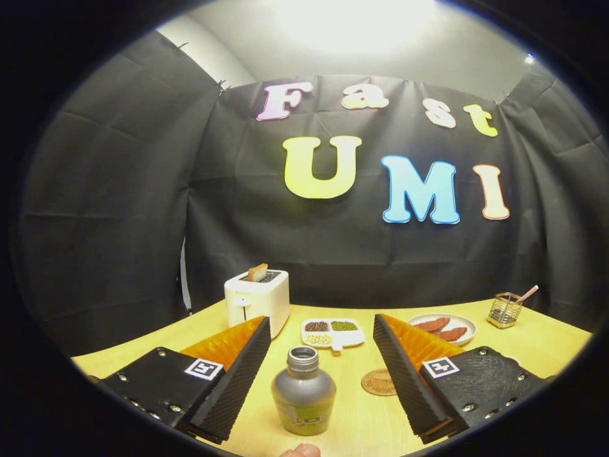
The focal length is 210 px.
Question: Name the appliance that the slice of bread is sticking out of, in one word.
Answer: Toaster

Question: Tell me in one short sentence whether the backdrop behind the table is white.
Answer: No, the backdrop is black.

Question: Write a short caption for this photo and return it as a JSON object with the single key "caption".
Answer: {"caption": "A two-jawed gripper faces a wooden table with a grey bottle, a toaster and dishes of food, in front of a black backdrop with colourful letters."}

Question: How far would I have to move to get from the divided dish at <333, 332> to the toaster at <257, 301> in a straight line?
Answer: Approx. 199mm.

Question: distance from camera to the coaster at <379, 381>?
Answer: Approx. 227mm.

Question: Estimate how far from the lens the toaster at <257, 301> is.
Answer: Approx. 371mm.

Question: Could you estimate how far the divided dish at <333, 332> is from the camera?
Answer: Approx. 417mm.

